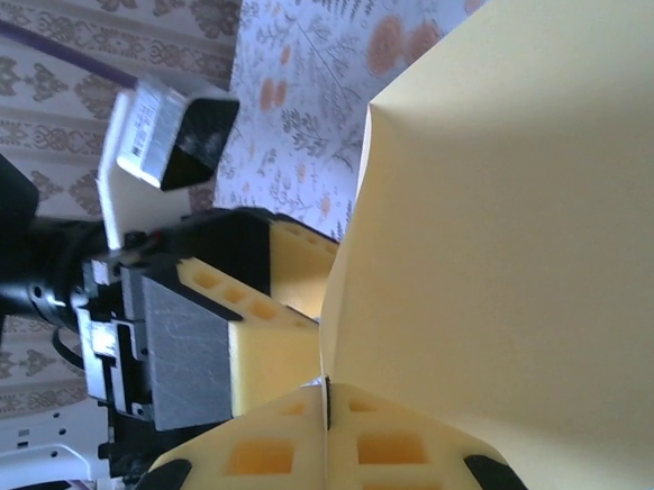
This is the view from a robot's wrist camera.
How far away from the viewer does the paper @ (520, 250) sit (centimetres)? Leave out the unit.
15.4

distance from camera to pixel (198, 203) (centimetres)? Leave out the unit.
70.2

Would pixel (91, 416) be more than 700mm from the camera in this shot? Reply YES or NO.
NO

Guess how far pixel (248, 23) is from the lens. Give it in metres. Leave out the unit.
0.553

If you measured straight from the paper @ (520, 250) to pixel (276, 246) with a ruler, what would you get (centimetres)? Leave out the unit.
11.7

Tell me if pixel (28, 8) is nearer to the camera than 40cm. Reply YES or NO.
NO

